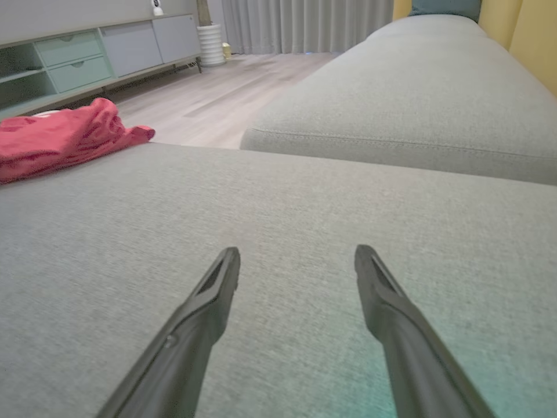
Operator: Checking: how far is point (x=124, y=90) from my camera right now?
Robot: Relative to the camera, point (x=124, y=90) sits at a depth of 2648 mm.
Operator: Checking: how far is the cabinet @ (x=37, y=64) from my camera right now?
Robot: Relative to the camera, the cabinet @ (x=37, y=64) sits at a depth of 1785 mm.
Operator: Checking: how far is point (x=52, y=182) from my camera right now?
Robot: Relative to the camera, point (x=52, y=182) sits at a depth of 311 mm.
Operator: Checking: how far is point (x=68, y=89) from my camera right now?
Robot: Relative to the camera, point (x=68, y=89) sits at a depth of 1928 mm.
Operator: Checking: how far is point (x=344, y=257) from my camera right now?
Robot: Relative to the camera, point (x=344, y=257) sits at a depth of 161 mm.
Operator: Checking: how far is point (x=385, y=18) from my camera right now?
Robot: Relative to the camera, point (x=385, y=18) sits at a depth of 3013 mm.
